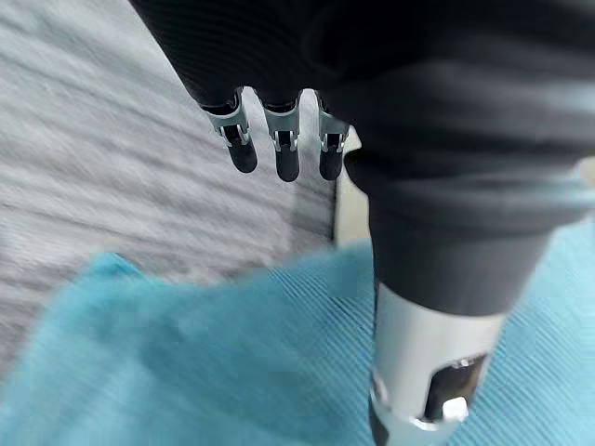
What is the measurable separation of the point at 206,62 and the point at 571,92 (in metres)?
0.078

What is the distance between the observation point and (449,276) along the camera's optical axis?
6.1 cm

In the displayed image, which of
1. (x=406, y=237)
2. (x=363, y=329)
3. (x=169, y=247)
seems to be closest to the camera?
(x=406, y=237)

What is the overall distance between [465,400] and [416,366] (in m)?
0.014

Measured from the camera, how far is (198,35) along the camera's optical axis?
2.74 inches

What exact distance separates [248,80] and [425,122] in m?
0.052

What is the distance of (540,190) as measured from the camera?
5.1cm

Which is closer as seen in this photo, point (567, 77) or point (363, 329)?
point (567, 77)

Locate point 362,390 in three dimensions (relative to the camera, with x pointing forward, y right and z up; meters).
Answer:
(0.107, 0.021, -0.055)

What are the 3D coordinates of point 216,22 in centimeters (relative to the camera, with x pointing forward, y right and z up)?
(6.4, -1.9, 4.8)

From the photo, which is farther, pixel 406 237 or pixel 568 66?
pixel 406 237

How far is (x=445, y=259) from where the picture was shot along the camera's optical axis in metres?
0.060

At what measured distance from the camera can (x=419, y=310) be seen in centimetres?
6.7

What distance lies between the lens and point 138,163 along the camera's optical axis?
0.528 metres

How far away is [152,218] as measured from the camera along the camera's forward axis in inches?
20.78

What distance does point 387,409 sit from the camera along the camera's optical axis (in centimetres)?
7.8

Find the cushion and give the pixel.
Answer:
(185, 362)
